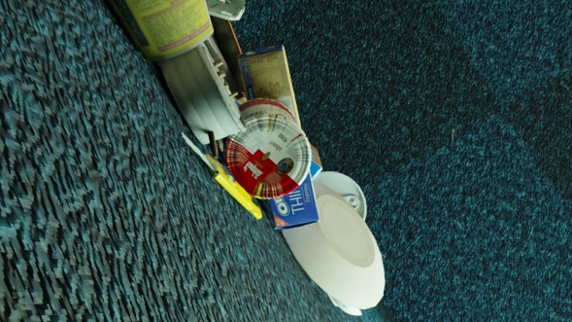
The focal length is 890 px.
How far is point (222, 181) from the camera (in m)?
0.79
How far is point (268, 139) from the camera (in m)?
1.14
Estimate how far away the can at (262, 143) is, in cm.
94.7
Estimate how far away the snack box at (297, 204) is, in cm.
103.6
